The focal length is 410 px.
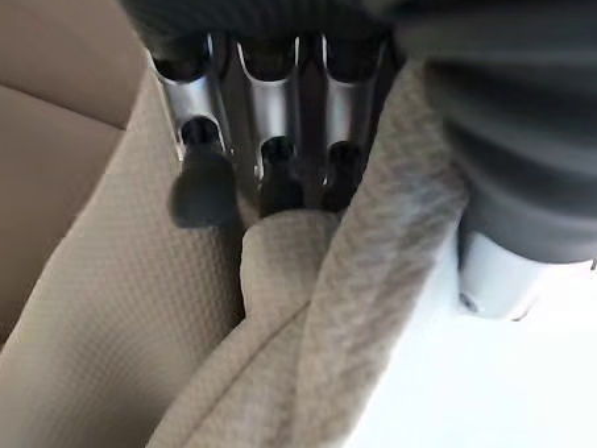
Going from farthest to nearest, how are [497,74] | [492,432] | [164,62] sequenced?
1. [492,432]
2. [164,62]
3. [497,74]

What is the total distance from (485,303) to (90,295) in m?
0.096

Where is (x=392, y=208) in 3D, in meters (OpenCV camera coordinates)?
(0.016, -0.002, 0.072)

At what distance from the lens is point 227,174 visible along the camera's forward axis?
0.093 m

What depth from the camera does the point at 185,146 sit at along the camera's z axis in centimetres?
9.2

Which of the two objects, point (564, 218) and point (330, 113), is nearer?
point (564, 218)

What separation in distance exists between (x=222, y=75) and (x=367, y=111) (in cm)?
3.1

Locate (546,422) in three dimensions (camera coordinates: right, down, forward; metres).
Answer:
(0.084, 0.068, 0.139)

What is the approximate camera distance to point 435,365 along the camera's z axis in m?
0.085

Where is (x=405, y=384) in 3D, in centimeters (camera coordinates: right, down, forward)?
(2.0, 3.1, 7.7)

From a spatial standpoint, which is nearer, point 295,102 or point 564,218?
point 564,218

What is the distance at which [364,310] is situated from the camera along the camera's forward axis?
0.235ft

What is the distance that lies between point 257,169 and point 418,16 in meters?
0.053

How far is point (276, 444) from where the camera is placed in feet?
0.236

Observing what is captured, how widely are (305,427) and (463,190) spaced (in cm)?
4.9

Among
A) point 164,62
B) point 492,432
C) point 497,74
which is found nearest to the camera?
point 497,74

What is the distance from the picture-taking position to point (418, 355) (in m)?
0.077

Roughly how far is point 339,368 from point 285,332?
0.55 inches

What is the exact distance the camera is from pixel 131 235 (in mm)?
107

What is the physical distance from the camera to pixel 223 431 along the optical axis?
7.4 cm

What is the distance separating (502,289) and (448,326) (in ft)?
0.041

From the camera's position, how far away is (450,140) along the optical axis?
70 mm

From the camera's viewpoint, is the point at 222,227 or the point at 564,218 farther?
the point at 222,227
